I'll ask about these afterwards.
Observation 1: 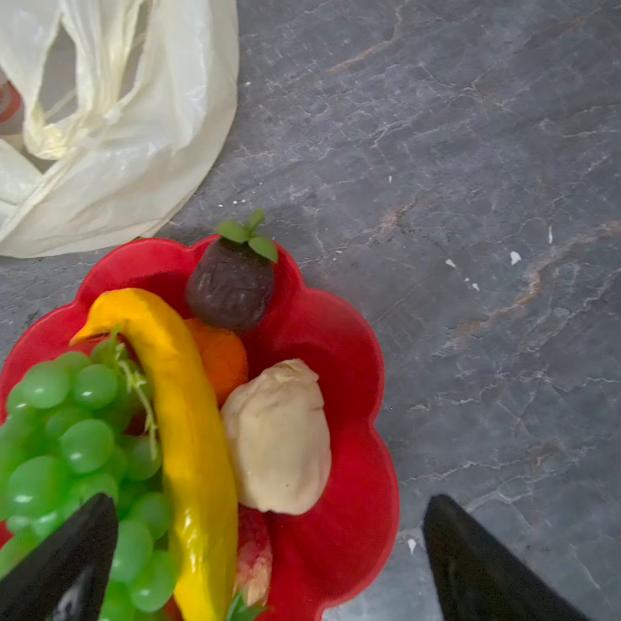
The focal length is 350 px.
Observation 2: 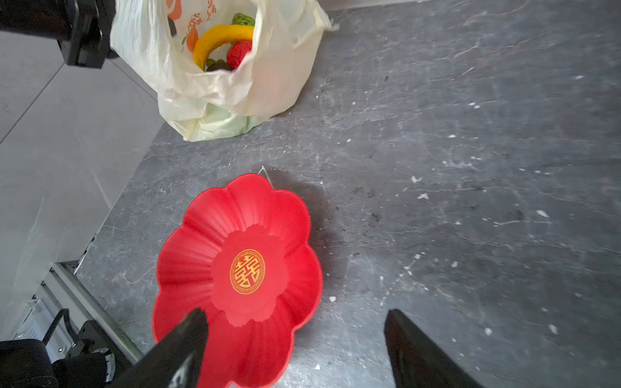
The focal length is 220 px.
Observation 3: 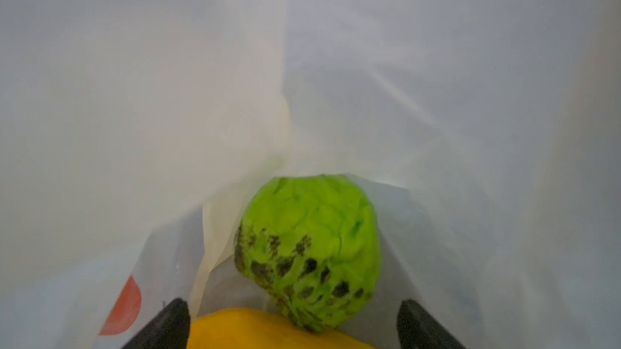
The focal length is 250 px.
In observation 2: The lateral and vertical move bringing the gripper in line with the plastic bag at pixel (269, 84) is two inches to the left and three inches up.
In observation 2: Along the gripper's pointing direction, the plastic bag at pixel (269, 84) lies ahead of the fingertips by twelve inches.
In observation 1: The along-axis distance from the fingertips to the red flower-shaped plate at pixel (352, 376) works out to four inches.
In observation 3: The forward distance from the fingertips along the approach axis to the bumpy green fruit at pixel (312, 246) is one inch.
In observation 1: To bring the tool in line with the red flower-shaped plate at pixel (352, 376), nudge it right.
